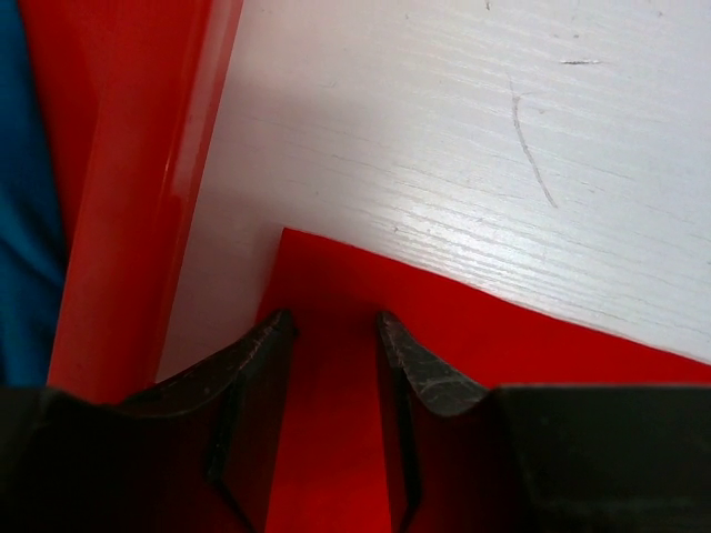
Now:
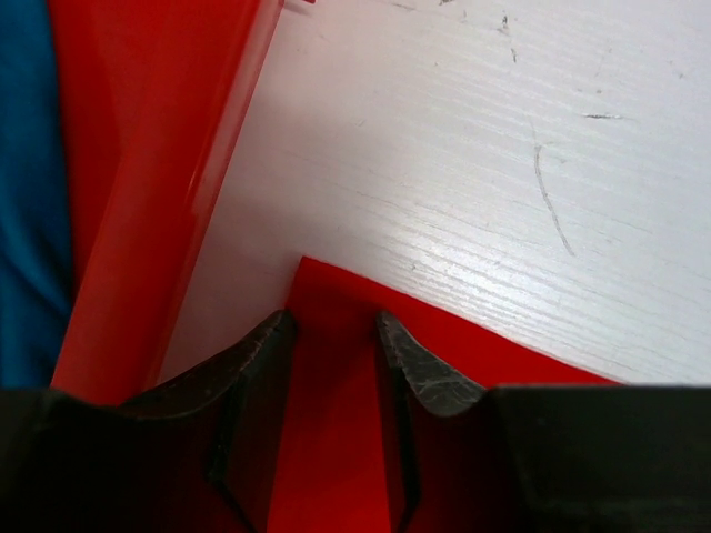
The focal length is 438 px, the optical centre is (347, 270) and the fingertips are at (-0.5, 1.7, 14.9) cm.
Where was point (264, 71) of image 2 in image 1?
[237, 36]
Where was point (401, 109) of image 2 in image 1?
[373, 67]
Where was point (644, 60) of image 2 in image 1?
[622, 1]
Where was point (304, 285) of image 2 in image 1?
[289, 256]
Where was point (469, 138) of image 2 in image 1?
[445, 93]
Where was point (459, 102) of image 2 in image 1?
[432, 56]
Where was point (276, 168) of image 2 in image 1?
[251, 137]
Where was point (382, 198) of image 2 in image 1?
[359, 160]
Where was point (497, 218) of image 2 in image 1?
[477, 174]
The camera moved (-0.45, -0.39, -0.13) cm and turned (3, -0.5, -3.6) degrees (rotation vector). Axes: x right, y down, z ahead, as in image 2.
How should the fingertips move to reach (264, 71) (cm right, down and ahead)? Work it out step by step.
Same point in image 1: (237, 36)
Lens distortion: too large to triangulate
Estimated depth ~ 14.4 cm
Right of the camera = (x - centre x) * depth / focal length = (264 - 347) * 14.4 / 438 = -2.7 cm
Down from the camera = (y - centre y) * depth / focal length = (71 - 270) * 14.4 / 438 = -6.5 cm
From the fingertips = (right, down, depth) - fingertips = (-2.7, -6.5, 14.4) - (-0.5, 1.7, 14.9) = (-2.2, -8.2, -0.5) cm
Between the fingers? no
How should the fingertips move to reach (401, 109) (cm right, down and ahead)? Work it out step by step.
Same point in image 1: (373, 67)
Lens distortion: small
Corrected for the turn = (373, 67) rotated by (-3, 0.5, 3.6) degrees = (388, 96)
Disparity in x = 388 - 401 = -13 px
Pixels from centre = 388 - 347 = 41 px
Depth = (focal length * move right - pixels from centre * move ahead) / disparity = (438 * (-0.45) - 41 * (-0.13)) / (-13) = (-197.1 - (-5.33)) / (-13) = -191.77 / (-13) = 14.8 cm
Right of the camera = (x - centre x) * depth / focal length = (401 - 347) * 14.8 / 438 = 1.8 cm
Down from the camera = (y - centre y) * depth / focal length = (109 - 270) * 14.8 / 438 = -5.4 cm
From the fingertips = (right, down, depth) - fingertips = (1.8, -5.4, 14.8) - (-0.5, 1.7, 14.9) = (2.3, -7.1, -0.1) cm
Between the fingers? no
